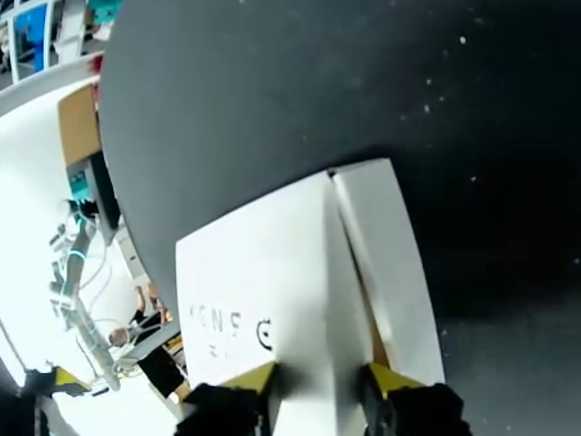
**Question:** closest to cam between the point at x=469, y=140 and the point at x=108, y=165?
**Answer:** The point at x=469, y=140.

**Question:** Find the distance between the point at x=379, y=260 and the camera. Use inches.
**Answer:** 4.0 inches.

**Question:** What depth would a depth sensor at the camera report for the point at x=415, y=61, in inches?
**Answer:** 3.5 inches.

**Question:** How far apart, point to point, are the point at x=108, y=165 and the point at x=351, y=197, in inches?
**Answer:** 29.9 inches.

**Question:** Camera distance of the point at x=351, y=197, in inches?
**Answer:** 3.9 inches.

